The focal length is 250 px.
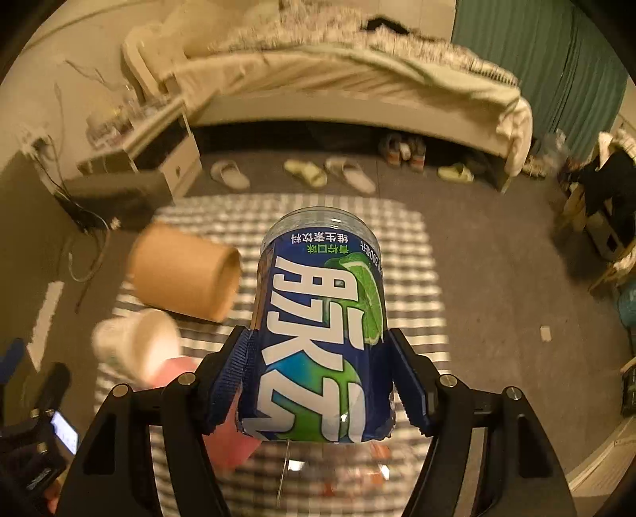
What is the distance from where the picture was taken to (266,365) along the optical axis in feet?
0.26

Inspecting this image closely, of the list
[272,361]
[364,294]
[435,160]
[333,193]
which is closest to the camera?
[272,361]

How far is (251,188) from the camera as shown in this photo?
107.7 centimetres

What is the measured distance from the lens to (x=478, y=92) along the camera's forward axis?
27.29 inches

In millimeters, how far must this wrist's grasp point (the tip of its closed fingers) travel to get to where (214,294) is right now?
106

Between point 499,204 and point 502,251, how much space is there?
37.5 centimetres

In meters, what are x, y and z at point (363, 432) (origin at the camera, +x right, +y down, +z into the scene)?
(0.016, 0.057, 0.069)

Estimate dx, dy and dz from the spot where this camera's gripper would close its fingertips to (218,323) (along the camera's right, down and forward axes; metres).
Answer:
(-0.102, 0.021, 0.103)

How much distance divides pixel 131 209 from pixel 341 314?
27.76 inches

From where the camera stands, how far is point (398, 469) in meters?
0.16

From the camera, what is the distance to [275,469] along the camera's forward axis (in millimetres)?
160

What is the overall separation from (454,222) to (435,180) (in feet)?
0.97

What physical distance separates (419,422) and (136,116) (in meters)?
1.15

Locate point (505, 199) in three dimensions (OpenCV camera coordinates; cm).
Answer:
(112.9, -40.8, 111.4)

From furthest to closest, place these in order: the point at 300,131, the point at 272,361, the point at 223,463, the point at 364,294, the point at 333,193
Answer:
the point at 300,131, the point at 333,193, the point at 223,463, the point at 364,294, the point at 272,361

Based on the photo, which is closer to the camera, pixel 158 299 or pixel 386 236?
pixel 158 299

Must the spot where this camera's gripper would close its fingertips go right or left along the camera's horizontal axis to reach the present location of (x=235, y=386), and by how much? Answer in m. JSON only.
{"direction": "left", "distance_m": 0.033}

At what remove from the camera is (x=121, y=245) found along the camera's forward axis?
1.755 feet

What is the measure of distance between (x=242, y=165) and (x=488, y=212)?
4.361 feet

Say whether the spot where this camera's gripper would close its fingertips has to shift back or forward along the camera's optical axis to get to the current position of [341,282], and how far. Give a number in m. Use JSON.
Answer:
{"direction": "back", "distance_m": 0.031}

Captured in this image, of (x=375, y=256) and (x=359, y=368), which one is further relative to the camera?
(x=375, y=256)

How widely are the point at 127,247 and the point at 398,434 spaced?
73.2 centimetres

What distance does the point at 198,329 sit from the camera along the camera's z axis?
8.96 inches

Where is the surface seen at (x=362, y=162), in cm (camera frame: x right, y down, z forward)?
(23.2, -54.3, 118.3)

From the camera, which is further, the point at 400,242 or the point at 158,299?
the point at 400,242

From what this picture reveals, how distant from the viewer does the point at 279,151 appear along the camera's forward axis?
1.23m

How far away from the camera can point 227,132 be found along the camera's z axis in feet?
4.32
